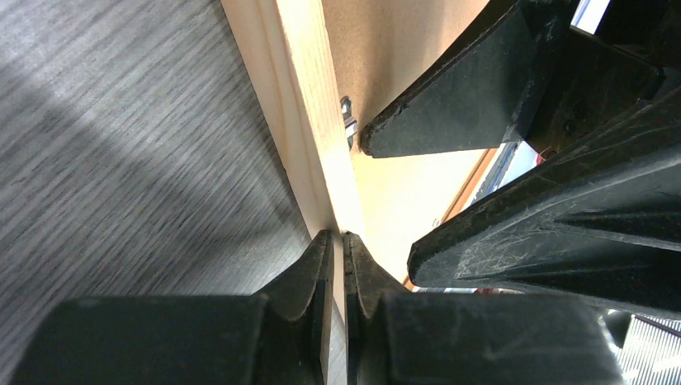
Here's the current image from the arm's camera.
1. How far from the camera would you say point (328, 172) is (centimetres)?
Looks like 11.8 centimetres.
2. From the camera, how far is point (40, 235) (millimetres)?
It's roughly 74 millimetres from the lens.
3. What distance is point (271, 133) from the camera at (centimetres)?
It's 11.9 centimetres away.
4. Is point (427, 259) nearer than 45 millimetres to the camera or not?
No.
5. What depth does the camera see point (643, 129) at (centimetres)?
7.5 centimetres, roughly.
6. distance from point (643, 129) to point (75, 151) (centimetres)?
My estimate is 12.0 centimetres.
